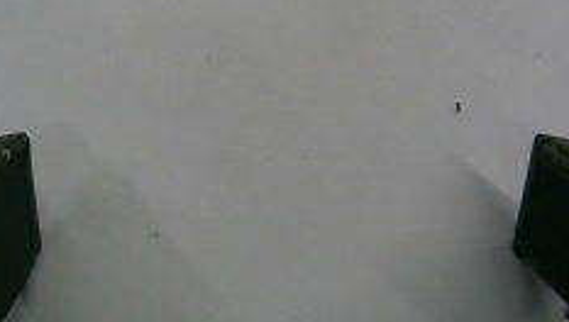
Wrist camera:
> Quick one: depth of pixel [489, 169]?
[A] 11 centimeters
[B] 7 centimeters
[C] 5 centimeters
[D] 3 centimeters
[A] 11 centimeters
> So how far away from us is pixel [20, 125] in this picture?
[A] 10 centimeters
[B] 7 centimeters
[C] 24 centimeters
[D] 16 centimeters
[A] 10 centimeters
> Camera-to-pixel [221, 13] range?
[A] 5 centimeters
[B] 19 centimeters
[C] 8 centimeters
[D] 12 centimeters
[D] 12 centimeters
> Which lies at a shorter distance from the camera: pixel [1, 274] or pixel [228, 110]?
[A] pixel [1, 274]
[B] pixel [228, 110]
[A] pixel [1, 274]
> Along the viewing direction, how far away is pixel [296, 67]?
[A] 23 centimeters
[B] 12 centimeters
[B] 12 centimeters
